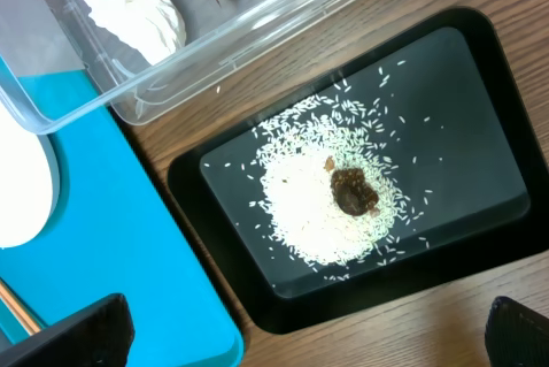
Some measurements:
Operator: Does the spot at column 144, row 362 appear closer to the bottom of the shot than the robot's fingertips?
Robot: yes
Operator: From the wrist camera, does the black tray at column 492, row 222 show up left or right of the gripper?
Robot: right
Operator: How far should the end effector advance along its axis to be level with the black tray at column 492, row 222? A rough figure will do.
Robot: 197 millimetres
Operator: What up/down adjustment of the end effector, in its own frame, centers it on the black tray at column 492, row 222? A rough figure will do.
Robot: 91 millimetres down
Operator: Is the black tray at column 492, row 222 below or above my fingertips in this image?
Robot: above
